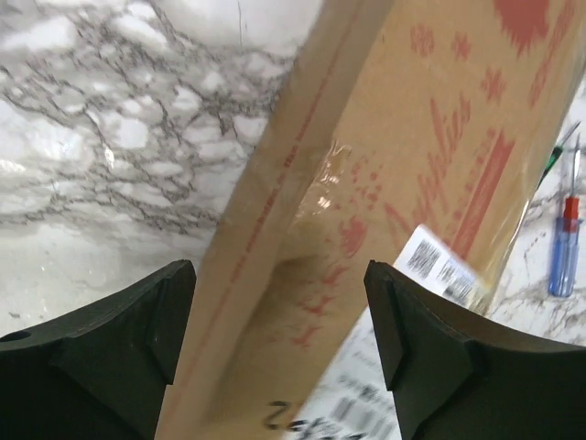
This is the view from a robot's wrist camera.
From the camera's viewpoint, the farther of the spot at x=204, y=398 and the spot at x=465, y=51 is the spot at x=465, y=51.
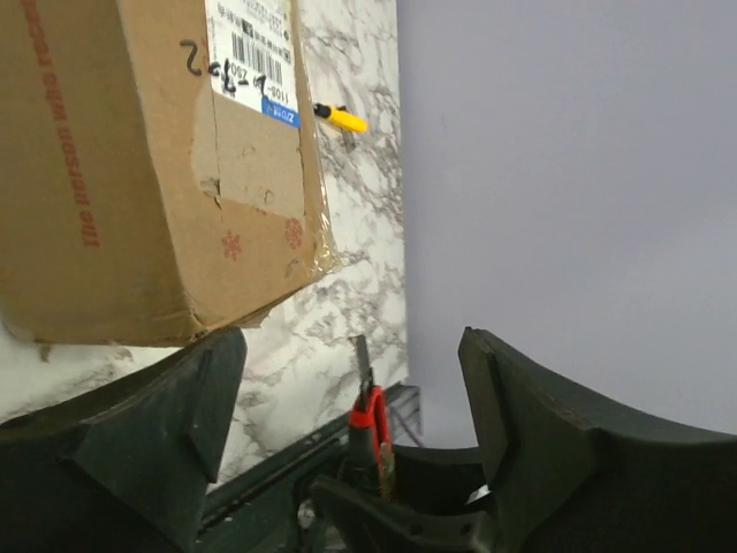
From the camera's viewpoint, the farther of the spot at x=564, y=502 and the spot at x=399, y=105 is the spot at x=399, y=105.
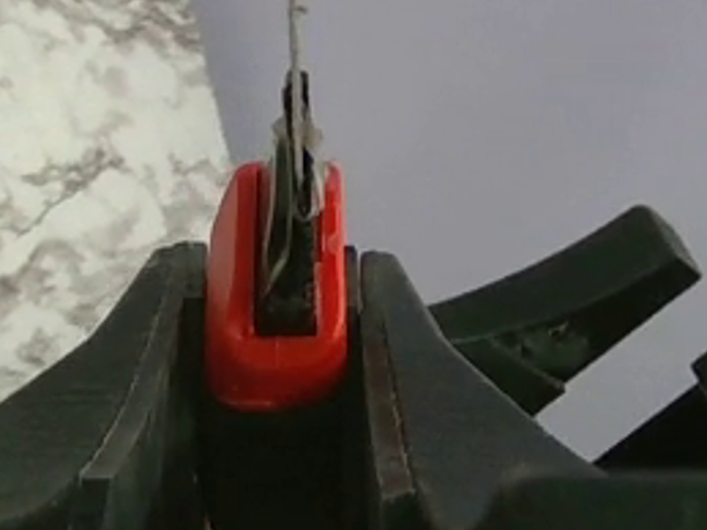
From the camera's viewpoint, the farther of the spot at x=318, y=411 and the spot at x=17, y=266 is the spot at x=17, y=266.
